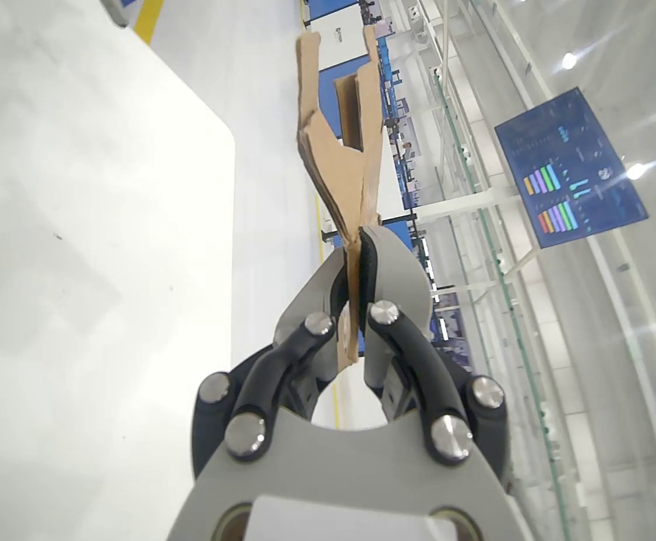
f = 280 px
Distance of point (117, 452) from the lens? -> 0.437 m
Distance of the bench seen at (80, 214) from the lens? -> 0.432 m
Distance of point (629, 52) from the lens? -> 2.457 m
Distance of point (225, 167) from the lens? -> 0.848 m
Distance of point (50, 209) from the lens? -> 0.391 m
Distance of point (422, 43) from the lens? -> 4.624 m
